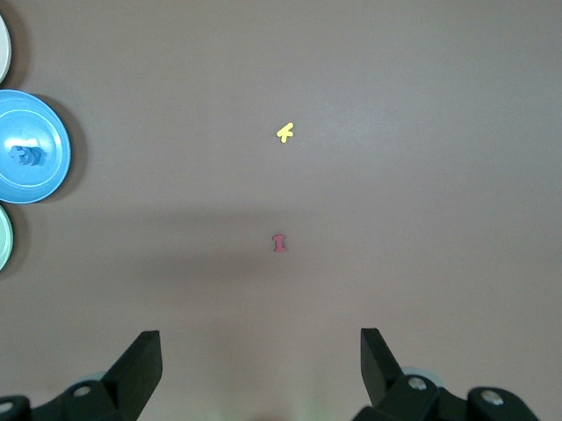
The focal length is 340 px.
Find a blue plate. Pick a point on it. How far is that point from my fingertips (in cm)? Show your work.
Where the fingertips would meet: at (260, 335), depth: about 16.4 cm
Blue plate: at (33, 136), depth: about 61.4 cm
Forward = object depth - fingertip depth = 61.4 - 16.4 = 45.0 cm
Right of the fingertips: about -44.4 cm
Down from the fingertips: about -19.8 cm
Straight-line distance = sqrt(forward^2 + right^2 + down^2) = sqrt(45.0^2 + (-44.4)^2 + (-19.8)^2) = 66.2 cm
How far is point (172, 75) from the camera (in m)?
0.595
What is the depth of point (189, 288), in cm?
65.4
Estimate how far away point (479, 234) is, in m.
0.623
